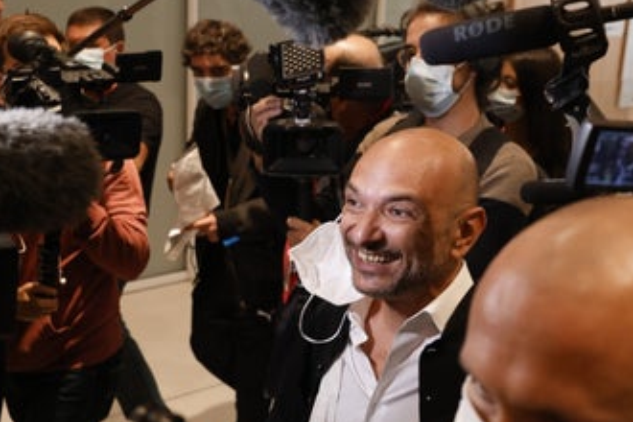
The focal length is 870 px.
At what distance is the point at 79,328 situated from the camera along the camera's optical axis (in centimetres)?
220

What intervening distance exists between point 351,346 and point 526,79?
5.08 feet

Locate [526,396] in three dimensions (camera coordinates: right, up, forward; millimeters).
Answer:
(176, -155, 704)

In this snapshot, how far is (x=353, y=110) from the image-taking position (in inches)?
102

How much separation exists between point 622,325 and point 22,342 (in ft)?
5.70

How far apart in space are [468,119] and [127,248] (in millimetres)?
1006

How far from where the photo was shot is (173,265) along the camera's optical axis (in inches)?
202

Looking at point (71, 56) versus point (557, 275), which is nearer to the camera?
point (557, 275)

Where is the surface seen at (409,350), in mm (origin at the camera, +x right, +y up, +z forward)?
(160, -238, 1461)

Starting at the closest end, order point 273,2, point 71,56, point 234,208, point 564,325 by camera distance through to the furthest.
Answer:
point 564,325
point 273,2
point 71,56
point 234,208

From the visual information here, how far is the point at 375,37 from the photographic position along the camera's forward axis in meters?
2.70

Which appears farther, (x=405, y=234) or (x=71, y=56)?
(x=71, y=56)

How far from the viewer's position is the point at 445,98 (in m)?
2.44

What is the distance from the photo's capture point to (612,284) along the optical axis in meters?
0.67

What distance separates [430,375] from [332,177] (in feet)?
2.61

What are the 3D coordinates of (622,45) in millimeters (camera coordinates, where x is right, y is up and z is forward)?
(2099, 1138, 5836)

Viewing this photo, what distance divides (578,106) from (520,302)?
2.66ft

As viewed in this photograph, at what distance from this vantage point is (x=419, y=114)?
8.33ft

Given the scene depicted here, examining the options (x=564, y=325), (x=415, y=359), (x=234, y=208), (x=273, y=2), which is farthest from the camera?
(x=234, y=208)

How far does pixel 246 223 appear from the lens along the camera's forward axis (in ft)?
8.07

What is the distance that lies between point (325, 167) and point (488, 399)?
4.19ft

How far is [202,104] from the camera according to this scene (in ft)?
9.91

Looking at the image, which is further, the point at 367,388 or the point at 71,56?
the point at 71,56
